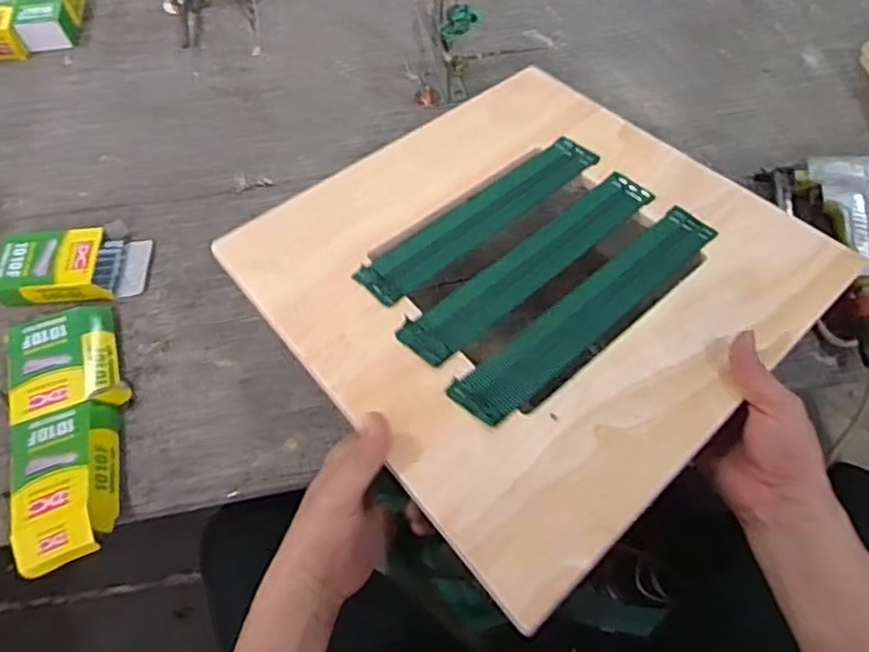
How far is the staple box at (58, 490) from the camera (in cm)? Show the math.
Endpoints: (59, 412), (58, 569)
Real span ~ 14.7 cm
Span in the image = sqrt((59 - 58)**2 + (569 - 412)**2) = 157 px
Focal length ~ 670 px
Depth = focal length * real span / span in the image = 670 * 14.7 / 157 = 62.7 cm
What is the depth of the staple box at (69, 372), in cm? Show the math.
Endpoints: (5, 375), (120, 355)
Real span ~ 12.1 cm
Span in the image = sqrt((120 - 5)**2 + (375 - 355)**2) = 117 px
Depth = focal length * real span / span in the image = 670 * 12.1 / 117 = 69.3 cm
